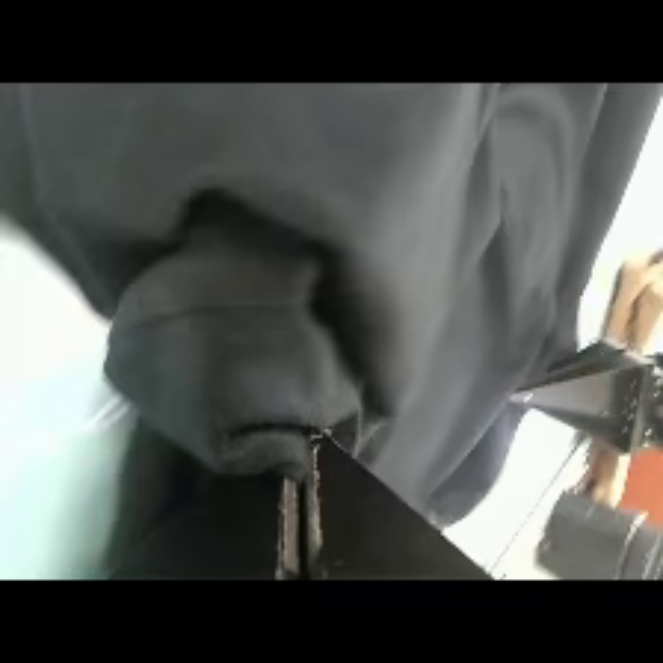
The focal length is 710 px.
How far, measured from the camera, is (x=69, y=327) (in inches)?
7.35

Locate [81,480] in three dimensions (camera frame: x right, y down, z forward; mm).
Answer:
(-65, 40, 204)

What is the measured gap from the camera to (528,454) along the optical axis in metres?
0.62

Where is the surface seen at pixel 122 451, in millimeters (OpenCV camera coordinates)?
(-56, 33, 214)

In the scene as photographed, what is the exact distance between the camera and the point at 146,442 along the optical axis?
22.2 cm

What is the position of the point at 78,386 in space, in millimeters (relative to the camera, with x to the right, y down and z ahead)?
(-63, 12, 194)

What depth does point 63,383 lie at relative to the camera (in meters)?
0.19

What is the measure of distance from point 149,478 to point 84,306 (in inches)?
2.56

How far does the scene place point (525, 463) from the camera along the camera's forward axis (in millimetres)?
615

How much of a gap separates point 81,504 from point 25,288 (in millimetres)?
69

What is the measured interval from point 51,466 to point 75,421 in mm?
13

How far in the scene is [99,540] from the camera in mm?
215

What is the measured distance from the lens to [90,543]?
0.21 m

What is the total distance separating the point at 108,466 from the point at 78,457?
12mm

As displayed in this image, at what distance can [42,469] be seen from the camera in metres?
0.19

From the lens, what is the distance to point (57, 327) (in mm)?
184

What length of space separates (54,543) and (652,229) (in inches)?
30.32

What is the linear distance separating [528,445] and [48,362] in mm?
504
